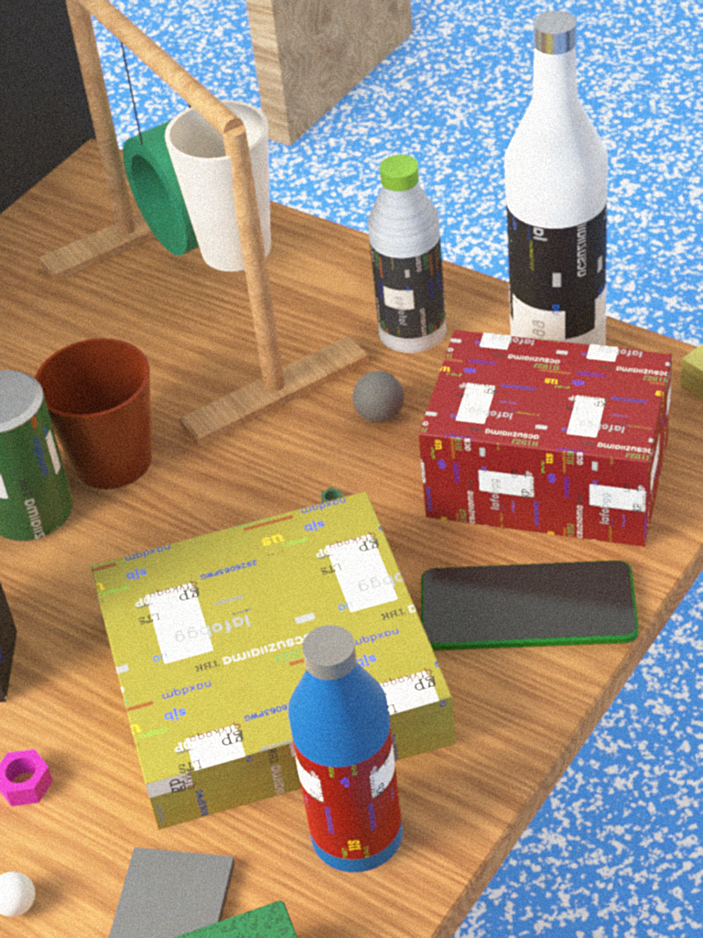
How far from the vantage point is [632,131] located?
10.123 feet

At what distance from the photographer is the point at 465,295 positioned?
1.554 meters

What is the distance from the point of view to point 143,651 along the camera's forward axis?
4.076ft

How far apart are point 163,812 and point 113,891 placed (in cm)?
5.8

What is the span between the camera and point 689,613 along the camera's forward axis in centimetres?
234.8

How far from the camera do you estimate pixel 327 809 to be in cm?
112.2

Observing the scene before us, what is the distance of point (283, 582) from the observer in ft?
4.184

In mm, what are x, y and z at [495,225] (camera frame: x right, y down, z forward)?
(230, -387, 2940)

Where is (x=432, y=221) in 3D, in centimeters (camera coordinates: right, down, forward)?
(6.3, -19.2, 143.4)

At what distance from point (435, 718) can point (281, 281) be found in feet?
1.691

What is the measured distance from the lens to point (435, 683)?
1.202 meters

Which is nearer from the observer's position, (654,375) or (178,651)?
(178,651)

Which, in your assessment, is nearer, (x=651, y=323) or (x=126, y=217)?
(x=126, y=217)

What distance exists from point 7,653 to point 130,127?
6.755 feet

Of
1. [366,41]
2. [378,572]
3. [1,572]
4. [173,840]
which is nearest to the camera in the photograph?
[173,840]

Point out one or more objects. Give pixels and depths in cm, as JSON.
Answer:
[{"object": "box", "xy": [243, 652], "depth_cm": 123.4}, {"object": "bottle", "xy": [345, 756], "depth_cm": 108.0}]

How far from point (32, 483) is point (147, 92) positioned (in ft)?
6.764

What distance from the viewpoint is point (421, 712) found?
1196mm
